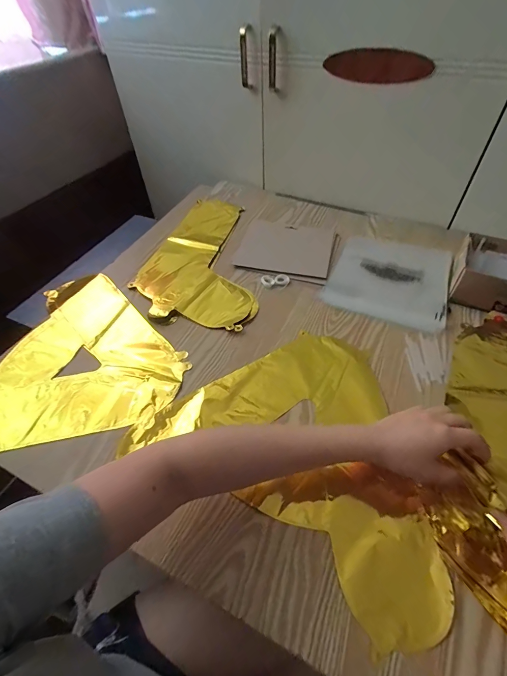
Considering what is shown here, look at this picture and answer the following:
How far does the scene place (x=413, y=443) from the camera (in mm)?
327

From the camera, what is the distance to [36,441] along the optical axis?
0.442 meters

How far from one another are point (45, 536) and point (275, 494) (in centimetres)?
24.2

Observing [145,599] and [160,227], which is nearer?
[145,599]

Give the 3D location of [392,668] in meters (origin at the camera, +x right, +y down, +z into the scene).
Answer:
(0.124, 0.295, 0.290)

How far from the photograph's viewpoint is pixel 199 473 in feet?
0.989

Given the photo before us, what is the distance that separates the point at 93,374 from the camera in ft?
1.675

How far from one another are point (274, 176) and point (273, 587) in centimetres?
88.2

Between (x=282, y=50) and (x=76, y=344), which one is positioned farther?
(x=282, y=50)

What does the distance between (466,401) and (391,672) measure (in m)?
0.323

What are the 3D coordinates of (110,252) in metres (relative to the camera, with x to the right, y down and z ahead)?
(-0.338, -0.203, 0.768)

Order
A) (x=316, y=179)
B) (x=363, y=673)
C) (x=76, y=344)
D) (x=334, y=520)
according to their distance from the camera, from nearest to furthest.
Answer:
(x=363, y=673), (x=334, y=520), (x=76, y=344), (x=316, y=179)

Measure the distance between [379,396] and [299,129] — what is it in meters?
0.676

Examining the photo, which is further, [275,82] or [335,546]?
[275,82]

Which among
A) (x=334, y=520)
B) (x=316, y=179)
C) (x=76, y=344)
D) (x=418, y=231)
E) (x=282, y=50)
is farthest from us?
(x=316, y=179)

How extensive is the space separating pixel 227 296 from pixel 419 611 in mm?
499

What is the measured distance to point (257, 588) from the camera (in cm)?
33.1

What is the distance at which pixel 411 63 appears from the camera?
0.622m

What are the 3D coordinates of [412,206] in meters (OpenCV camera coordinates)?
(0.461, -0.380, 0.941)

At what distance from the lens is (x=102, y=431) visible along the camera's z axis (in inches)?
17.61

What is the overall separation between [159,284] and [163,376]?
21.5 cm

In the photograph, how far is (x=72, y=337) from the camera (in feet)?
1.841

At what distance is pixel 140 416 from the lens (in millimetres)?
455
